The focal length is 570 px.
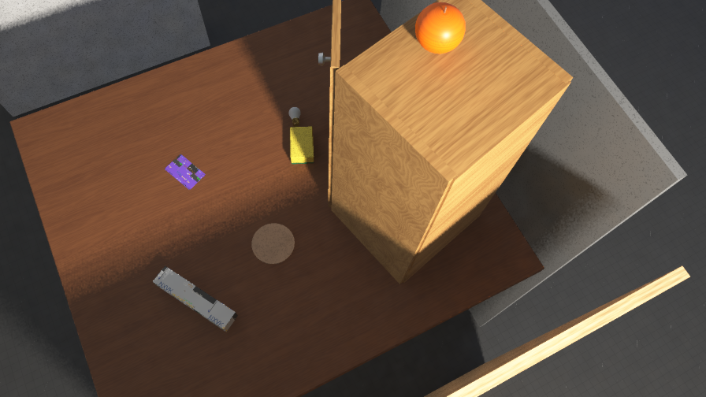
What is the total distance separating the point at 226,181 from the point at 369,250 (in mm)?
385

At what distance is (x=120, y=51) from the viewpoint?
234.6 centimetres

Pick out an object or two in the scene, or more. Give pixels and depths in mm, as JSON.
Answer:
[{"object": "box", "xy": [195, 298], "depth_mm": 1225}, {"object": "coaster", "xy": [273, 243], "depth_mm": 1316}, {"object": "card", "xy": [184, 172], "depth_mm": 1381}, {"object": "sponge", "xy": [302, 145], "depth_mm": 1386}]

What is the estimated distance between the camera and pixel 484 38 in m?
0.887

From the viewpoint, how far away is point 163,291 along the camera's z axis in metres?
1.265

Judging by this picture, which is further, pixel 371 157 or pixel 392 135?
pixel 371 157

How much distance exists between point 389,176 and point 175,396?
663mm

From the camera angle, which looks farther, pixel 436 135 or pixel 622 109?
pixel 622 109

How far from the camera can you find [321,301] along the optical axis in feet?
4.175

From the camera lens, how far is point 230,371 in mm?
1205

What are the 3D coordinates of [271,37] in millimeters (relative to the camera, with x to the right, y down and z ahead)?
(-222, -439, 1551)

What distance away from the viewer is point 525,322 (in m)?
2.139

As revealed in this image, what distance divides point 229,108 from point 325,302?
561mm

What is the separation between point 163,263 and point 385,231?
524mm

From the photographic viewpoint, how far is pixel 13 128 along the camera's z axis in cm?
140.7

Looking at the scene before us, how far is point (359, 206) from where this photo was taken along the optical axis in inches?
46.05

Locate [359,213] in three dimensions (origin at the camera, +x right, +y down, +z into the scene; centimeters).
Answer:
(1.4, 3.2, 120.0)
